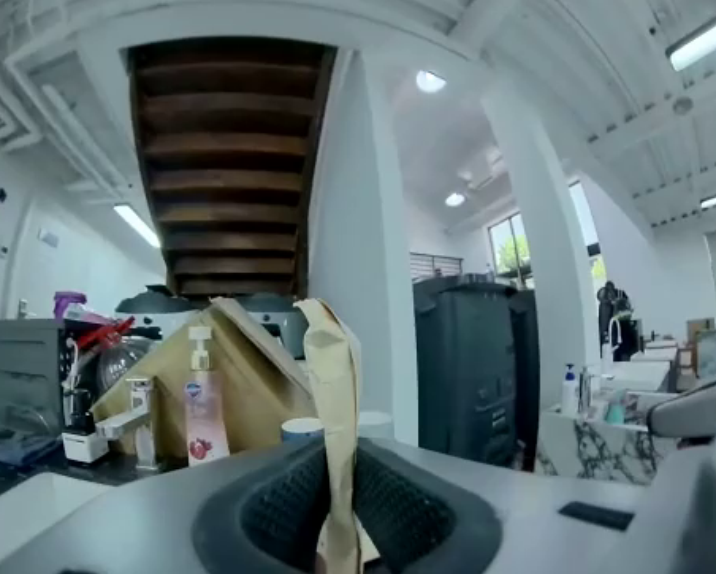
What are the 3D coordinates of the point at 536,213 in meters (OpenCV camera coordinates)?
(0.911, -0.397, 1.082)

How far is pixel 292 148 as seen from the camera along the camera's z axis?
5.147 feet

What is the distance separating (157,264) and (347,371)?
12.735ft

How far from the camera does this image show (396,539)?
0.056 m

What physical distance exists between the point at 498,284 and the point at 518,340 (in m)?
0.512

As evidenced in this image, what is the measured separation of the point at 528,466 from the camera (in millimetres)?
884

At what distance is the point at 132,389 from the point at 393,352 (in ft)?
2.239

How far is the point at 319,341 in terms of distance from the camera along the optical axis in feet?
0.310

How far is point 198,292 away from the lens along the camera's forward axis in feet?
6.897

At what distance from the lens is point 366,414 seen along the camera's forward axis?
386mm

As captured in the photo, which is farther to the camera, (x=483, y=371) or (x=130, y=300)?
(x=130, y=300)

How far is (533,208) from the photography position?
1097 mm

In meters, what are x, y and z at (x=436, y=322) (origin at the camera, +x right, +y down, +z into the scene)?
(0.319, 0.140, 0.941)

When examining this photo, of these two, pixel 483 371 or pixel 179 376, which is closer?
pixel 179 376

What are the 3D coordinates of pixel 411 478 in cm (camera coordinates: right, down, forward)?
(1.8, 5.9, 6.0)

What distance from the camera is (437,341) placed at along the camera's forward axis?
924mm

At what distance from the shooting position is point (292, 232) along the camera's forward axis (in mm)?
2098

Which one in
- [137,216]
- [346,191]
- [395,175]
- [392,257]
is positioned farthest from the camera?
[137,216]

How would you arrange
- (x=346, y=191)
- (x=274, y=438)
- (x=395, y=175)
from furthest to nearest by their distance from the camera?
(x=346, y=191) → (x=395, y=175) → (x=274, y=438)

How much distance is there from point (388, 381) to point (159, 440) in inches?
25.48

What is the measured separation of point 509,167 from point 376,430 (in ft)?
5.096

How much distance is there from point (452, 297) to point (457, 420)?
19.15 inches

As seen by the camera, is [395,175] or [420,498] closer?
[420,498]
